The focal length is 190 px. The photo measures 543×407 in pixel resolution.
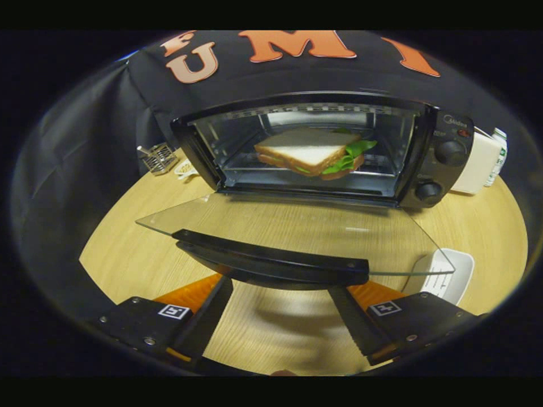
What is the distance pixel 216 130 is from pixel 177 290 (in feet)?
0.826

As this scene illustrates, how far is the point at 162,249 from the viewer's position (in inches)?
11.88

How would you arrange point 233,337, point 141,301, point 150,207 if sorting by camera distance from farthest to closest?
point 150,207, point 233,337, point 141,301

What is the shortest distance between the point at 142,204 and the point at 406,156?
601mm

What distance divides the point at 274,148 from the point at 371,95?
14.5 centimetres

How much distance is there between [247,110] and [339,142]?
118 mm

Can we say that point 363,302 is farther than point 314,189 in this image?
No

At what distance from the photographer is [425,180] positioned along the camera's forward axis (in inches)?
6.22

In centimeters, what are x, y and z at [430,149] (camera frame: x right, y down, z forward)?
(15.5, -6.4, 12.4)

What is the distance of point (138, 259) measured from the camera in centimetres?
30.0

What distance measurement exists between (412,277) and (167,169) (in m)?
0.695

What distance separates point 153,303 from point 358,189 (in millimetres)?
275

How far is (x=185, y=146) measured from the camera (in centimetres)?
23.3

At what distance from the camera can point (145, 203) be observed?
0.447 metres

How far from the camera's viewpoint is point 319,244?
23.5cm

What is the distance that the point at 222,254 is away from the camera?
0.373 ft

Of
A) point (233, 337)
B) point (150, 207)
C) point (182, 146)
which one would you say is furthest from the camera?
point (150, 207)

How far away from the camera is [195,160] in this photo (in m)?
0.260

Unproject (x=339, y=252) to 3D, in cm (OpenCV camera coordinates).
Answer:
(8.6, 7.2, 21.8)

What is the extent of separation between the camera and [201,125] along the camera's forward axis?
22.2 centimetres

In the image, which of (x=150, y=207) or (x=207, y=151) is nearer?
(x=207, y=151)

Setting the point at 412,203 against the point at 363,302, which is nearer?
the point at 363,302

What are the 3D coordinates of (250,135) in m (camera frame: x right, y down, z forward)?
(-0.044, -0.161, 0.357)
